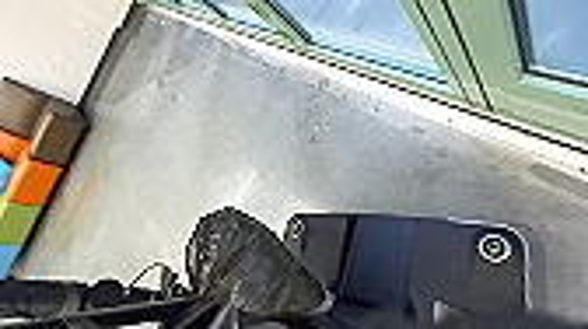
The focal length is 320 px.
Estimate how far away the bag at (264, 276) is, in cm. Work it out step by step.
True size ≈ 32.1 cm
Edge pixels: (189, 239), (320, 304)
Size in pixels = √((320 − 189)² + (304 − 239)²) = 146 px
Depth = focal length × true size ÷ size in pixels = 320 × 32.1 ÷ 146 = 70.4 cm
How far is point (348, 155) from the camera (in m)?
1.196
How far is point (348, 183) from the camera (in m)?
1.160
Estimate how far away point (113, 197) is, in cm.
241.8
